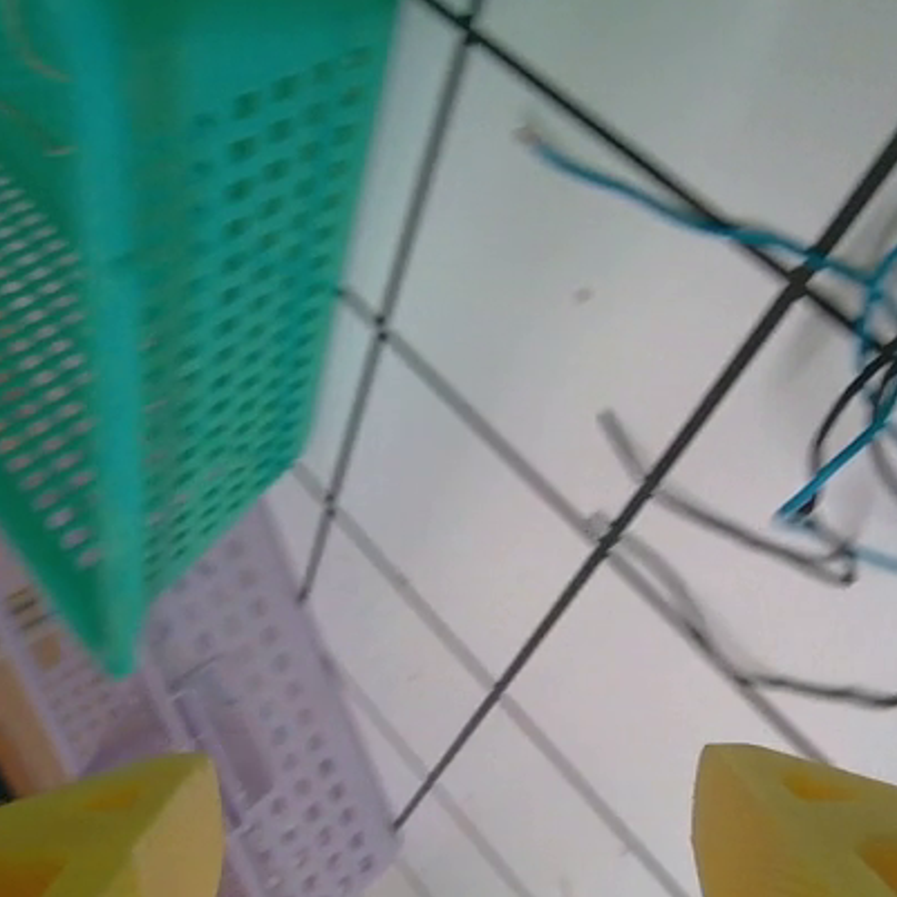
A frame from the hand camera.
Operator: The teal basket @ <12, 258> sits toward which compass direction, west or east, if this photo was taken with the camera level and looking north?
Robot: west
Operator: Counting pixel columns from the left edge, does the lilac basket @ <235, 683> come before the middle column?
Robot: yes
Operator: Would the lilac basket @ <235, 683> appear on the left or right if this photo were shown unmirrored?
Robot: left
